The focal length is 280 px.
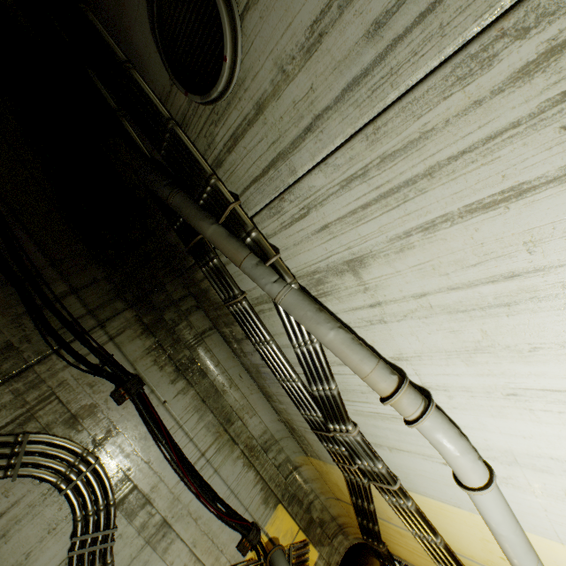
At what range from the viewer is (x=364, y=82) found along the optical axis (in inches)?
61.5

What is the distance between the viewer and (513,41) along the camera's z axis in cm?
117

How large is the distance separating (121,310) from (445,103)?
171 inches

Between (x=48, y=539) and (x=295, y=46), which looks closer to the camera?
(x=295, y=46)

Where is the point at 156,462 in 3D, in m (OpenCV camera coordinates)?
(-1.76, 2.49, 3.93)

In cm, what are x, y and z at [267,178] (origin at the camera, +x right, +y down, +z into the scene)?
(-13, -86, 231)

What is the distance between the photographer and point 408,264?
6.43 ft

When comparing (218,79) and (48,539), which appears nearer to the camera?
(218,79)

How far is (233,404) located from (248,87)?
4449mm

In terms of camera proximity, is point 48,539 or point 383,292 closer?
point 383,292

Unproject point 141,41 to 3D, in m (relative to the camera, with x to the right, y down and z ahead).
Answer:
(-1.18, -2.03, 2.37)

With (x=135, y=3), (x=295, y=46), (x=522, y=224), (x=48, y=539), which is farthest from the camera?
(x=48, y=539)

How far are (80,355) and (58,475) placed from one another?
4.41 ft

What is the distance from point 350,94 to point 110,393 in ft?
14.2

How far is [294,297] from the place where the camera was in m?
2.56

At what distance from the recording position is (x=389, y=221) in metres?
1.88

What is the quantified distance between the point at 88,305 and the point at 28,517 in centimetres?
240

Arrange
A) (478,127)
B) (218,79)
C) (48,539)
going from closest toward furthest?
(478,127)
(218,79)
(48,539)

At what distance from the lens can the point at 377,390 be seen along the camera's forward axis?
7.93 ft

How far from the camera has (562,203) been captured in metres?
1.33

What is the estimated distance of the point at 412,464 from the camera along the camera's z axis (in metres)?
3.15

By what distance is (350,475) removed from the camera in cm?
400

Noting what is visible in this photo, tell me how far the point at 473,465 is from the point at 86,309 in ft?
15.2
